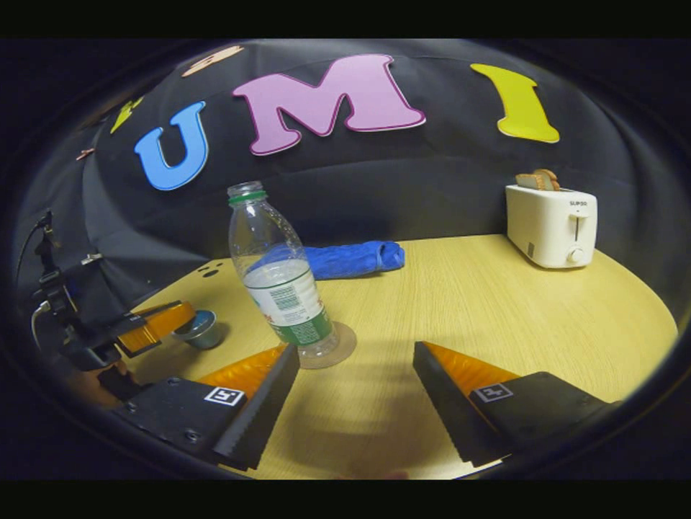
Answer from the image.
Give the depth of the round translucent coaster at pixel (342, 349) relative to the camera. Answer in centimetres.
~23.8 centimeters.

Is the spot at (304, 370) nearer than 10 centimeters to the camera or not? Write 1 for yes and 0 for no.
0

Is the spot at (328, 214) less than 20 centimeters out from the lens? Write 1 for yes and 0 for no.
0

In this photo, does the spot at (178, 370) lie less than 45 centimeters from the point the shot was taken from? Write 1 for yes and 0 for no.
1

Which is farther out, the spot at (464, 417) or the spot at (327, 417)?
The spot at (327, 417).

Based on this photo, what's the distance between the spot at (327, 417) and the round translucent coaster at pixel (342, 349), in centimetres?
~9.3 centimeters.

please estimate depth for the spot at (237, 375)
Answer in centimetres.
~10.0 centimeters.

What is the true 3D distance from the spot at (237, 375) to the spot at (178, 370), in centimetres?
~25.4 centimeters.

